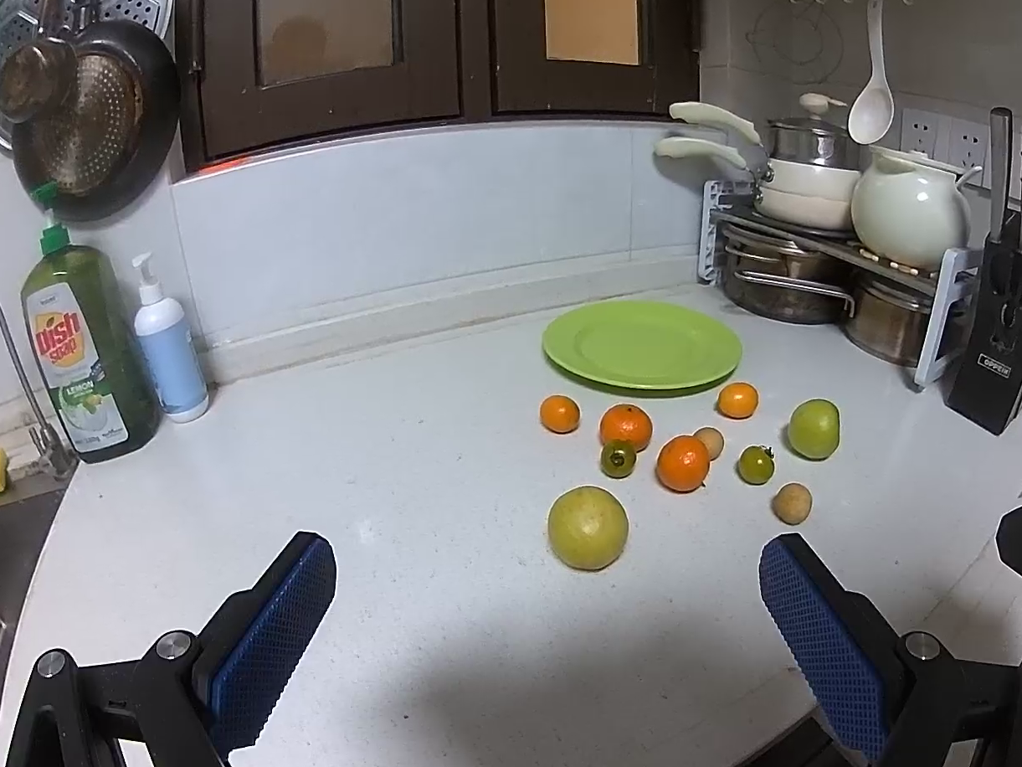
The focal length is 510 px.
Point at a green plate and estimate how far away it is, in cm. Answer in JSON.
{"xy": [625, 345], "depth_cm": 58.4}
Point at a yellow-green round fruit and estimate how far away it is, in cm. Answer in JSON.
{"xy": [588, 522], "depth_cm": 29.5}
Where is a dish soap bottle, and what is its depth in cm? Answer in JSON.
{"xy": [160, 322], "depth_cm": 41.1}
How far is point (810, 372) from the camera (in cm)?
53.2
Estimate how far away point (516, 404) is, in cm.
48.9
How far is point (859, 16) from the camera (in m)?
0.484
